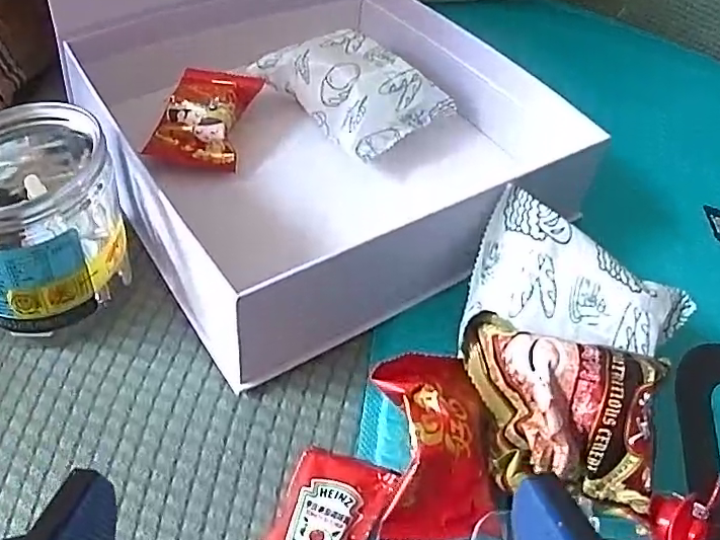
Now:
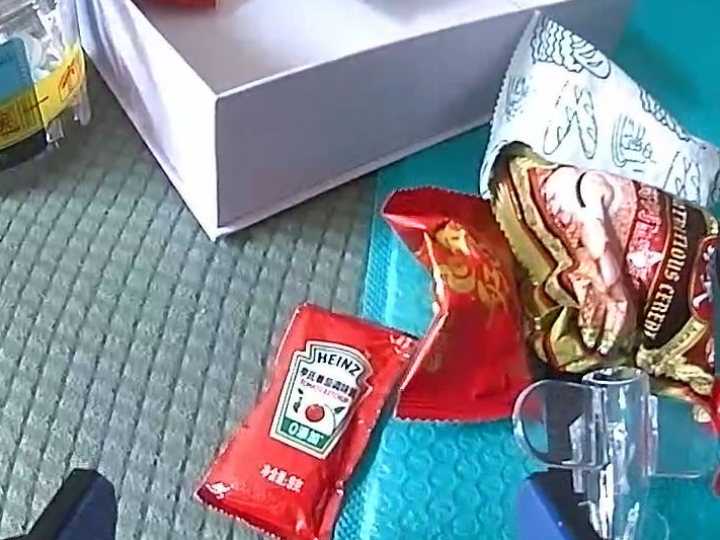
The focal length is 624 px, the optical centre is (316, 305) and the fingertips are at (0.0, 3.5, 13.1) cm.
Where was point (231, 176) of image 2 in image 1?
[250, 348]
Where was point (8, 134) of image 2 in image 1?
[66, 301]
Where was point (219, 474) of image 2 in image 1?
out of view
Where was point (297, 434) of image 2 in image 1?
out of view
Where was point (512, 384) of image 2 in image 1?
[476, 510]
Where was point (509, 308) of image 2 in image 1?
[473, 452]
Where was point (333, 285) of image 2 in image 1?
[334, 430]
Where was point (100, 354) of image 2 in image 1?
[148, 486]
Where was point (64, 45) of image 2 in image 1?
[109, 224]
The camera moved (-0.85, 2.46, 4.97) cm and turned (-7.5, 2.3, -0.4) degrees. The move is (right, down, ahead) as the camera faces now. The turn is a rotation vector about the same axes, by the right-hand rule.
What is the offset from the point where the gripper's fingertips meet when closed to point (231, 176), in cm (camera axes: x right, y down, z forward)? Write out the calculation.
In image 1: (250, 348)
Lens distortion: small
Without the rotation = (250, 348) rotated by (7.5, -2.3, 0.4) degrees = (225, 266)
Parallax in y = 266 - 176 = 90 px
Pixels from centre = 266 - 305 = -39 px
Depth = (focal length * move down - pixels from centre * move ahead) / parallax = (624 * 2.46 - (-39) * 4.97) / 90 = (1535.04 - (-193.83)) / 90 = 1728.87 / 90 = 19.2 cm
Right of the camera = (x - centre x) * depth / focal length = (231 - 316) * 19.2 / 624 = -2.6 cm
Down from the camera = (y - centre y) * depth / focal length = (176 - 305) * 19.2 / 624 = -4.0 cm
From the fingertips = (right, down, depth) - fingertips = (-2.6, -4.0, 19.2) - (0.0, 3.5, 13.1) = (-2.6, -7.5, 6.1) cm
Would closing now pinch that exact spot? no
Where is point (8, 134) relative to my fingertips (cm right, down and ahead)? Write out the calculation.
In image 1: (66, 301)
Lens distortion: too large to triangulate
Depth ~ 18.9 cm
Right of the camera ~ -10.5 cm
Down from the camera ~ -5.8 cm
From the fingertips = (right, down, depth) - fingertips = (-10.5, -5.8, 18.9) - (0.0, 3.5, 13.1) = (-10.5, -9.3, 5.8) cm
Would closing now pinch that exact spot? no
